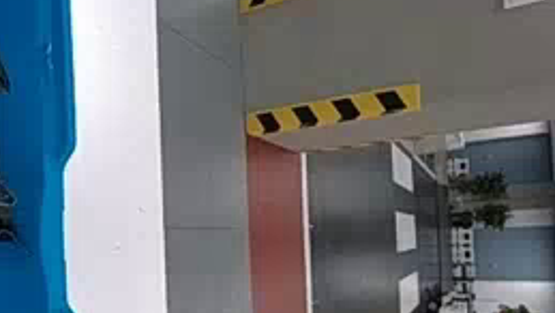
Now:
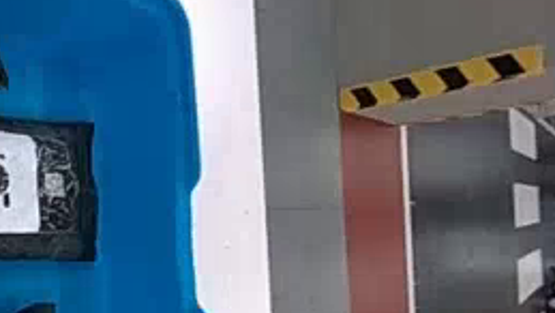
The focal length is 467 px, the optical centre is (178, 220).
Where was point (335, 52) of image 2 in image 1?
[242, 78]
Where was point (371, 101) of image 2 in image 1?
[275, 127]
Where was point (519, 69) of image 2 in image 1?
[402, 105]
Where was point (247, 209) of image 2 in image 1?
[142, 206]
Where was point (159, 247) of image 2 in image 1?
[21, 234]
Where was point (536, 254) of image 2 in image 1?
[414, 276]
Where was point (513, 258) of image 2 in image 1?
[395, 279]
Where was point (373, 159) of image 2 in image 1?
[276, 183]
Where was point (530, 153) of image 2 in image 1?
[408, 186]
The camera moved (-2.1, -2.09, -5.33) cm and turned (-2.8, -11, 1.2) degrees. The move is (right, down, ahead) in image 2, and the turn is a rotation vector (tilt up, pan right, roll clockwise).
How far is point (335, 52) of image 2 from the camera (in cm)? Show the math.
Match in image 1: (242, 78)
Lens distortion: small
With the camera's turn undone = (242, 78) rotated by (2.8, 11, -1.2) degrees = (335, 43)
Parallax in y = 43 - 52 = -9 px, too small to triangulate
Depth by eye ≈ 227.7 cm
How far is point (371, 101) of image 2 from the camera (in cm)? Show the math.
Match in image 1: (275, 127)
Lens distortion: small
With the camera's turn undone = (275, 127) rotated by (2.8, 11, -1.2) degrees = (373, 93)
Parallax in y = 93 - 101 = -8 px, too small to triangulate
Depth by eye ≈ 220.3 cm
